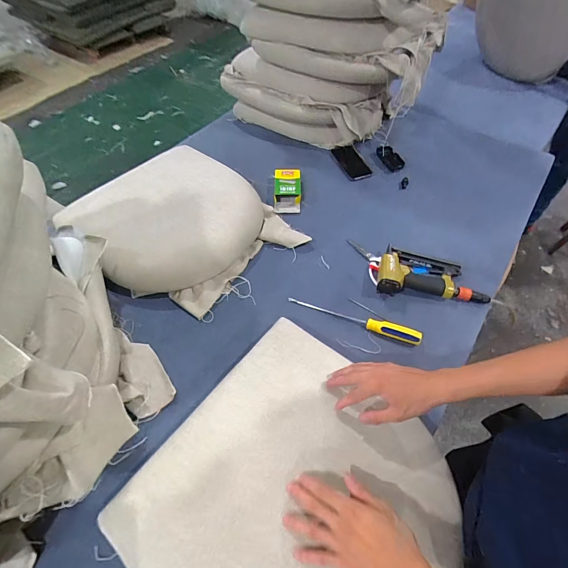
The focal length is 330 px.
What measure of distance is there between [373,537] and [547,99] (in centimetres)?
177.5

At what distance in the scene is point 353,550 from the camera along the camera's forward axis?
40.3 cm

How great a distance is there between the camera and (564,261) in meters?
1.711

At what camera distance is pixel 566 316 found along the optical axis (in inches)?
60.41

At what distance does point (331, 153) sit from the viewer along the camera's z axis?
3.566ft

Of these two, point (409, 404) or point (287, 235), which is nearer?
point (409, 404)

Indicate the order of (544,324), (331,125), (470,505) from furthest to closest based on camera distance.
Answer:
(544,324) → (331,125) → (470,505)

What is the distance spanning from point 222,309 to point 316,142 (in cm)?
69.8

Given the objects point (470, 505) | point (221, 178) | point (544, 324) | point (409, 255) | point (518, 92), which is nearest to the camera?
point (470, 505)

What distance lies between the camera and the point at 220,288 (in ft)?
2.548

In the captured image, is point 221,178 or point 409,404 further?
point 221,178

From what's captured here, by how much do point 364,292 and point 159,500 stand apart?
1.861 ft

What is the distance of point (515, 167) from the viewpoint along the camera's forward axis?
1056 millimetres

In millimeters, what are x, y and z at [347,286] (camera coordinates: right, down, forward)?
(154, 6, 792)

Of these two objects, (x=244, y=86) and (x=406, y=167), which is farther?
(x=244, y=86)

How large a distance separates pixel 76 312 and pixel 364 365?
488 millimetres

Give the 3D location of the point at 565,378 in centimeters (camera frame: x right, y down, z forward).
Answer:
(34.6, 11.6, 40.1)

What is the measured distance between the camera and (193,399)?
64.3cm

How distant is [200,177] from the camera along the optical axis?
0.904 meters

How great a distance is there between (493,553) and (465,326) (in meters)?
0.436

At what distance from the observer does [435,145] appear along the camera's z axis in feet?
3.648

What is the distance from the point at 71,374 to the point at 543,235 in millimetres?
2198

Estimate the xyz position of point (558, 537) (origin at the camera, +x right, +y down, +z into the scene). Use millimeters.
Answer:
(224, 207, 267)
